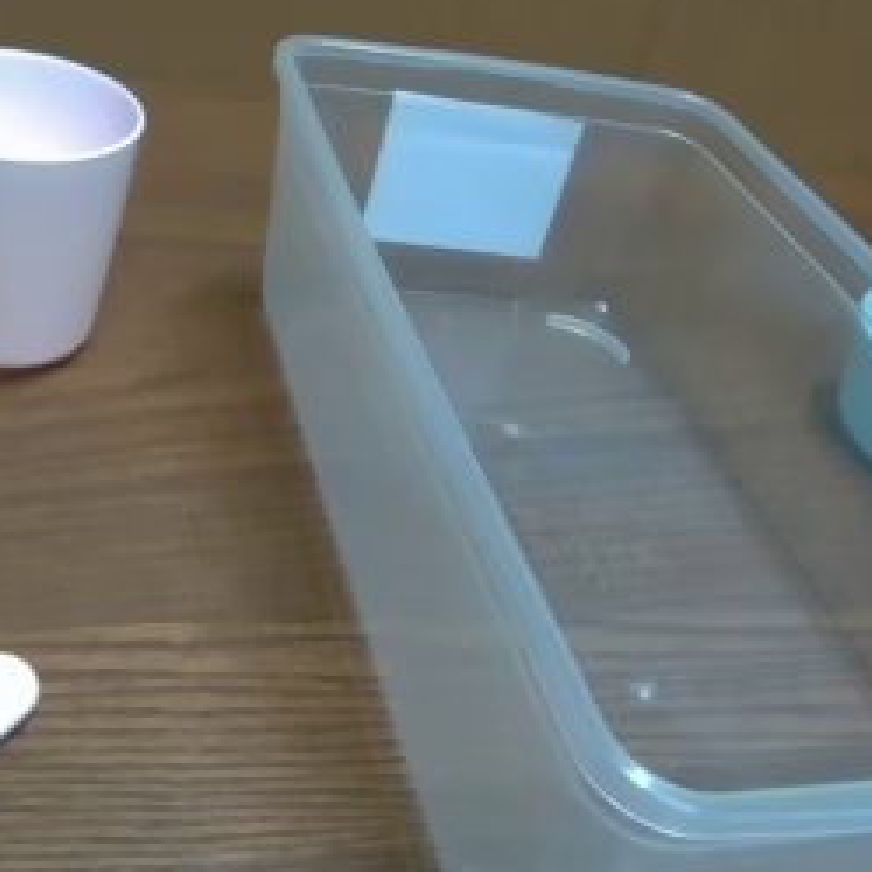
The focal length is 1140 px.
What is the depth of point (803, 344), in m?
0.408
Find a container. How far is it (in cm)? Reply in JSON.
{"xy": [705, 740], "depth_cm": 32.6}
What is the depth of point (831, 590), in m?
0.388
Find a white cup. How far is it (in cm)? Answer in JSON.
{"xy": [12, 124], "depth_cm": 37.4}
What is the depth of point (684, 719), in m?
0.331
